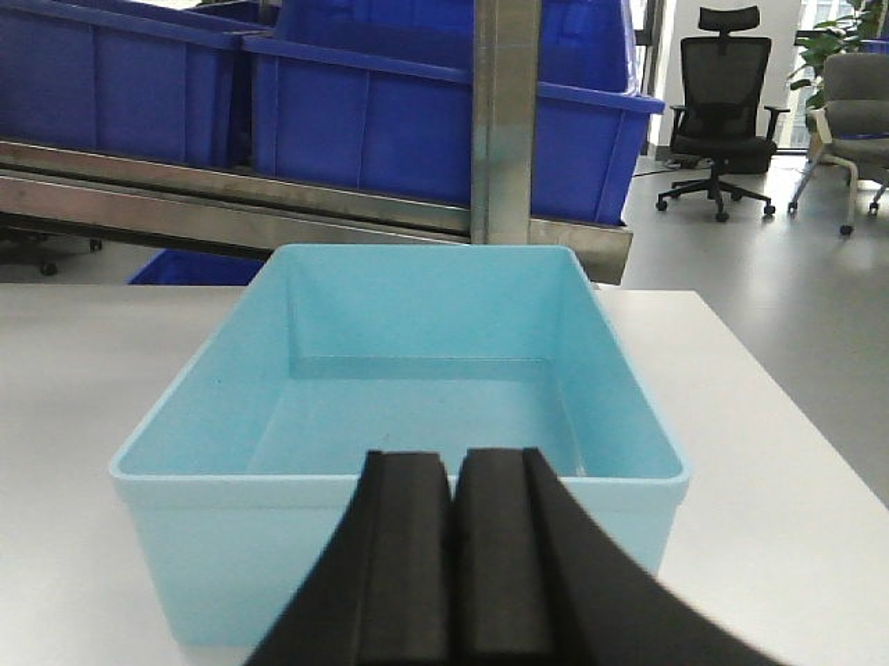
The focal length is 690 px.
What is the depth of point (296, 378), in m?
0.546
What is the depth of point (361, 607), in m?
0.074
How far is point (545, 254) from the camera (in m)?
0.539
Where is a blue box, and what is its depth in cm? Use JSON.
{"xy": [446, 350], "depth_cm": 57.3}
